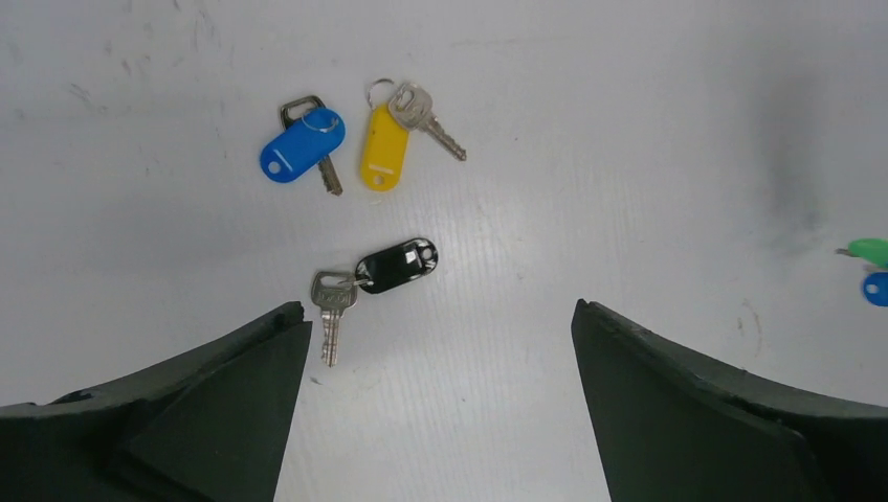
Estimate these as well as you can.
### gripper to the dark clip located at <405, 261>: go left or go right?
left

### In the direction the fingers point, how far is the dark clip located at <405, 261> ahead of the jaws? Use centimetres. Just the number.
7.7

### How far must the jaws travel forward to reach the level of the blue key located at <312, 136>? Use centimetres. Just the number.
11.3

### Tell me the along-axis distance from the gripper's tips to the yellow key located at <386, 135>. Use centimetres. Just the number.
12.3

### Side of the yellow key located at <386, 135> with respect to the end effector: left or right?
left

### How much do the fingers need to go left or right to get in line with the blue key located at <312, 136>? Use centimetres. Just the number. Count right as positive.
-6.9

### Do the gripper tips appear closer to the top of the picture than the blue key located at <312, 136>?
no

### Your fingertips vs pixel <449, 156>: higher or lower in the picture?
lower

